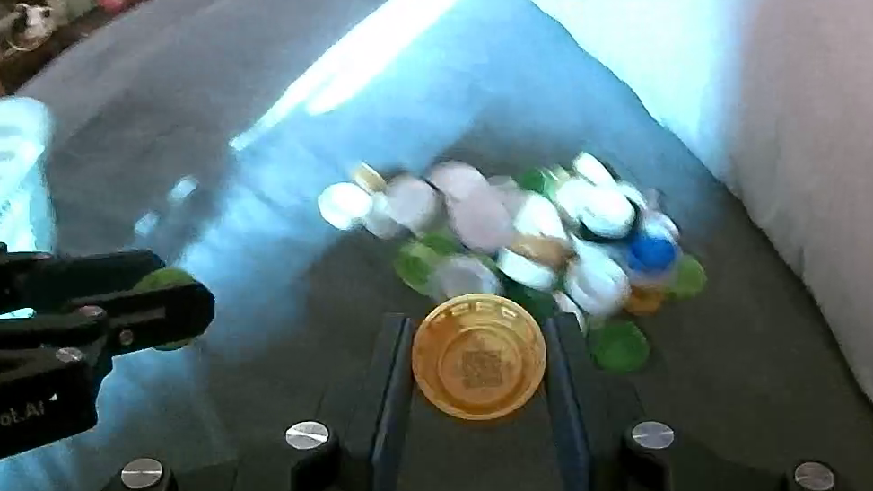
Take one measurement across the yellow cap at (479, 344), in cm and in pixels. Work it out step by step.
Real size: about 2.6 cm
Edges: (479, 295), (479, 421)
Size in pixels = 421 - 295 = 126 px
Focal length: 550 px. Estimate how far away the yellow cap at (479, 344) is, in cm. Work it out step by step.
Depth = focal length * real size / size in pixels = 550 * 2.6 / 126 = 11.3 cm
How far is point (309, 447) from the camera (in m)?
0.07
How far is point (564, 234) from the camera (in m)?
0.31
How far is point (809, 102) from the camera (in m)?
0.30
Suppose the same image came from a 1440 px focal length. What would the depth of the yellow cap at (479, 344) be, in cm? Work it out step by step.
Depth = focal length * real size / size in pixels = 1440 * 2.6 / 126 = 29.7 cm
